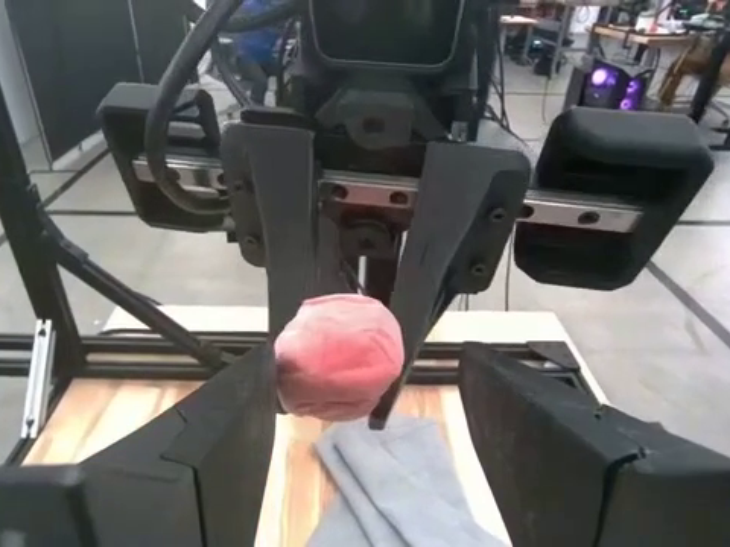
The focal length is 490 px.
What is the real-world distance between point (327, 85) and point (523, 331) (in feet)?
2.439

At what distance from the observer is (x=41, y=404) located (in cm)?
60.8

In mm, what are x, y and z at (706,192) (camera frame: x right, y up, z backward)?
(2526, 605, -3867)

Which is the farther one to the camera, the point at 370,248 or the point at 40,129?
the point at 40,129

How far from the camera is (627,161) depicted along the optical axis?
14.5 cm

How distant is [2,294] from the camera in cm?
218.9

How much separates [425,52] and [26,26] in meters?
3.991

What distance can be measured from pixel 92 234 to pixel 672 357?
302.4 cm

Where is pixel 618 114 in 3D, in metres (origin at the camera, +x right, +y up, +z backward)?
(0.075, 0.047, -0.153)

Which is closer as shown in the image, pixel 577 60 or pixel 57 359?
pixel 57 359

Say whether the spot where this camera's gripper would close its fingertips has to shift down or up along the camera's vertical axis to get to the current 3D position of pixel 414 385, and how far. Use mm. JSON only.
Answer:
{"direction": "down", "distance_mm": 143}

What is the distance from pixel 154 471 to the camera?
5.4cm

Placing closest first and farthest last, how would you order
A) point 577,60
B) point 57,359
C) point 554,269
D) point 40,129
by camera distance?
point 554,269 → point 57,359 → point 40,129 → point 577,60

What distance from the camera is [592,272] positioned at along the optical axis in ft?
0.596

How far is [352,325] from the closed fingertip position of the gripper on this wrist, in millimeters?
10

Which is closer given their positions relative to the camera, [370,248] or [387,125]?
[387,125]

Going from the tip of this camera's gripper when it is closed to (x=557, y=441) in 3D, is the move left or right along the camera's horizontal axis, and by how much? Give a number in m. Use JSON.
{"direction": "right", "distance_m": 0.027}

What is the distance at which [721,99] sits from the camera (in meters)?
4.857

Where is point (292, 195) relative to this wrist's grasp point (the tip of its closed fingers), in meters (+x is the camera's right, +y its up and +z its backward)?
(-0.022, 0.042, -0.033)

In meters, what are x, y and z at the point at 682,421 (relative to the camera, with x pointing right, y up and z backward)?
(1.166, -0.548, -1.910)

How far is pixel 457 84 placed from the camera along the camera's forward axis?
0.156m

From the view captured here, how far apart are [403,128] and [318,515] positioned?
503 mm

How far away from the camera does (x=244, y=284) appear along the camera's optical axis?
2.436 metres

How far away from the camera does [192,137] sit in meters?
0.169

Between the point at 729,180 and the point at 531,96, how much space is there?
2.090m

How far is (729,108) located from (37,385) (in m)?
5.813

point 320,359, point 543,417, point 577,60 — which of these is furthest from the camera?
point 577,60
